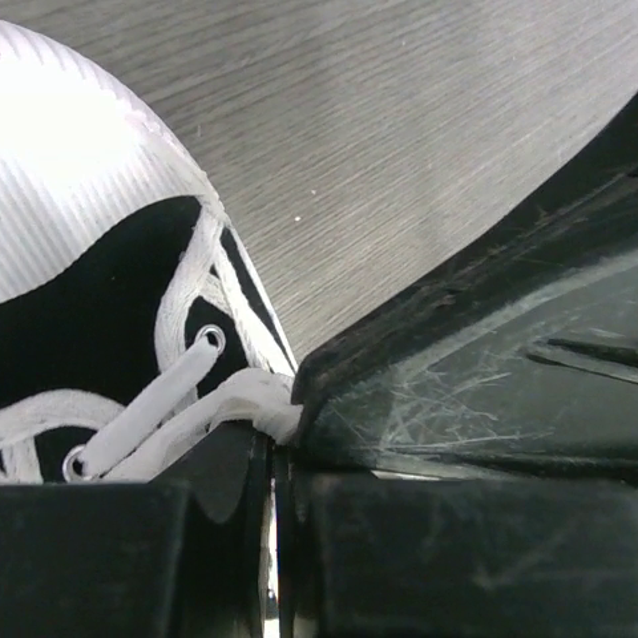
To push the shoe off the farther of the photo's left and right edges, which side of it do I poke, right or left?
left
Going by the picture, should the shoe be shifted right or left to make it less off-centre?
right
